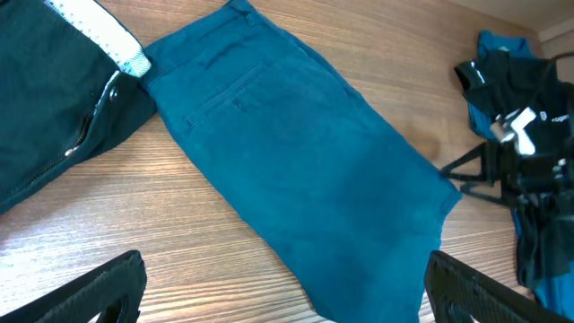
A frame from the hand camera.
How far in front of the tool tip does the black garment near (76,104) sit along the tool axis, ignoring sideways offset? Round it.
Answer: 16cm.
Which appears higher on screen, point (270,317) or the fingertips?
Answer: The fingertips.
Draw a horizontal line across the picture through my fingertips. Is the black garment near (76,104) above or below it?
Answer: Above.
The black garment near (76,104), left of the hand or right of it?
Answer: Left.
